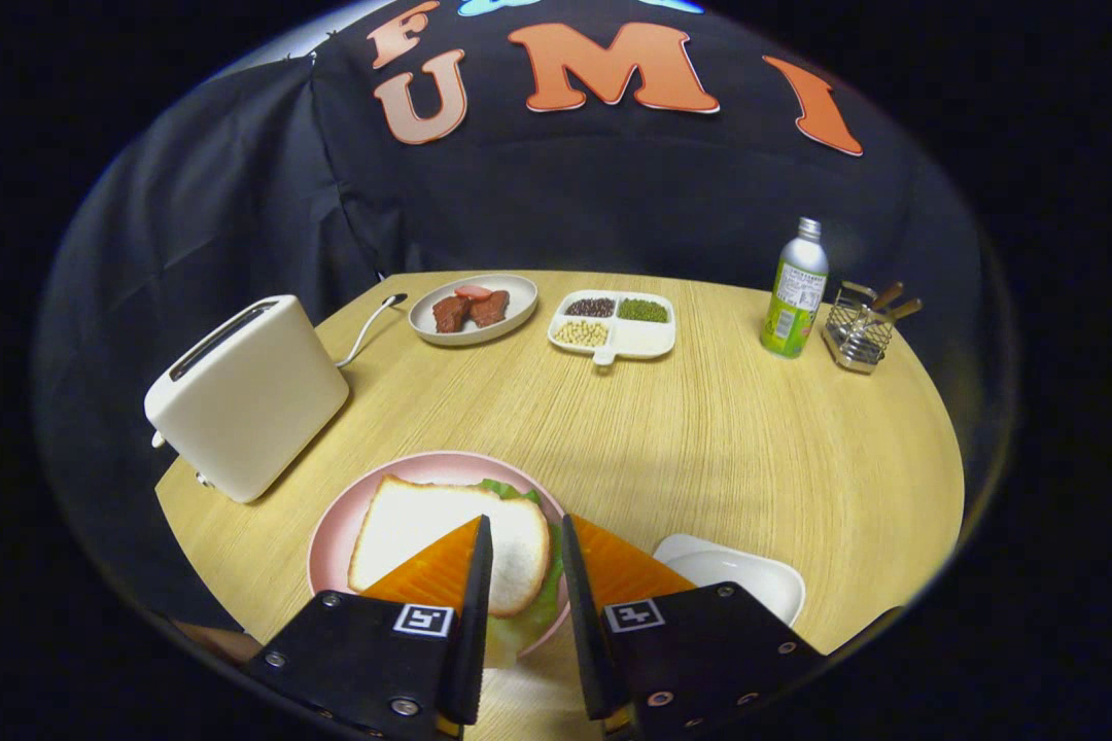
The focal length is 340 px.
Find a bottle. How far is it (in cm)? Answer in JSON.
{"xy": [795, 296], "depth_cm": 26.1}
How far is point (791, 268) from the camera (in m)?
0.247
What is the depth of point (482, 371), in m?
0.395
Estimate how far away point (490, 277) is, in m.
0.560
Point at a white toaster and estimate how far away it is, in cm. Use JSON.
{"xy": [250, 392], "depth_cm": 24.0}
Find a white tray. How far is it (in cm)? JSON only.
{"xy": [639, 341], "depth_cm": 37.5}
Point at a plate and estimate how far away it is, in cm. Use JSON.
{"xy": [497, 281], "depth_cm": 55.7}
